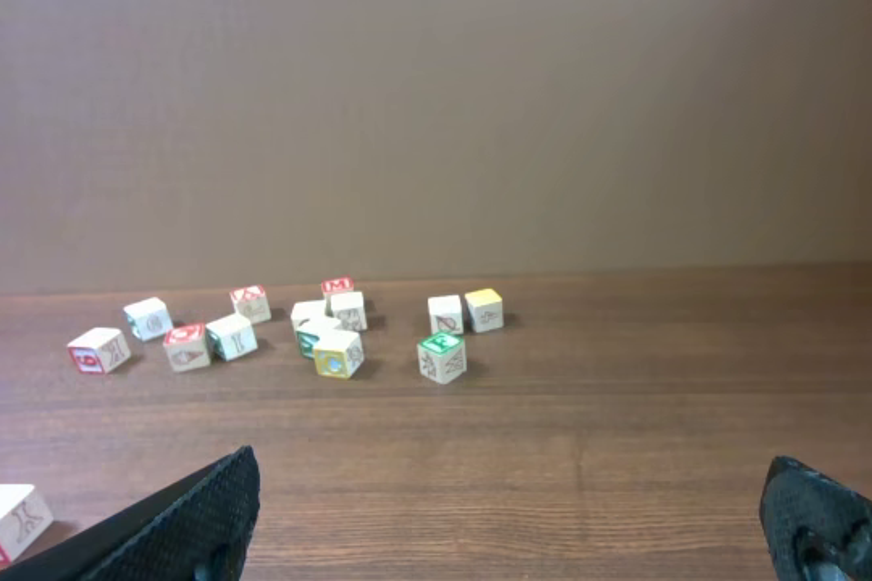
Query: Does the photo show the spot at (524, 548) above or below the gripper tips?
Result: In the photo, the spot at (524, 548) is below the gripper tips.
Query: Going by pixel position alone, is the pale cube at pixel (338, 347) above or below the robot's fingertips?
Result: In the image, the pale cube at pixel (338, 347) is above the robot's fingertips.
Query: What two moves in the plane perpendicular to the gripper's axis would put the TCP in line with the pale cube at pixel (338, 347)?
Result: The gripper should go 14.7 centimetres to the left and 15.8 centimetres down.
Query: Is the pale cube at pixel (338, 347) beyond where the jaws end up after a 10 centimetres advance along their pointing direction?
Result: yes
